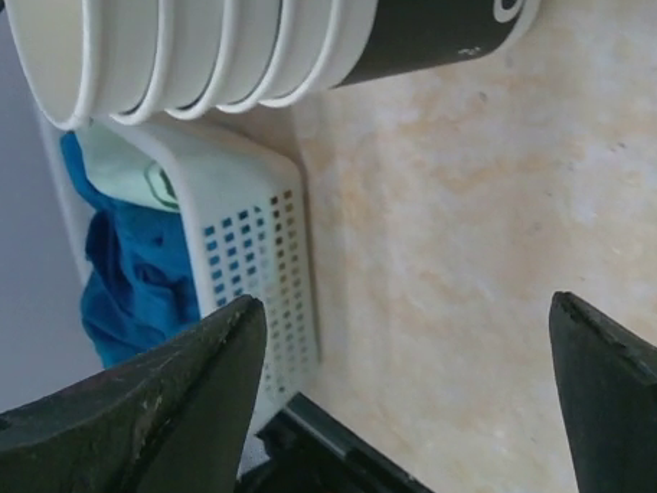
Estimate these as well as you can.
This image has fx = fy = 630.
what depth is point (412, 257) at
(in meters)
approximately 0.388 m
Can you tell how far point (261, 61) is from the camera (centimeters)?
approximately 17.4 cm
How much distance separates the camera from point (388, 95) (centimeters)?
approximately 35.8 cm
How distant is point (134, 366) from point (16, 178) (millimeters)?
approximately 669 mm
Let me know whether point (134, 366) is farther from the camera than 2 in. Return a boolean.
true
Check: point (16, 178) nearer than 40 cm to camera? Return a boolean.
false
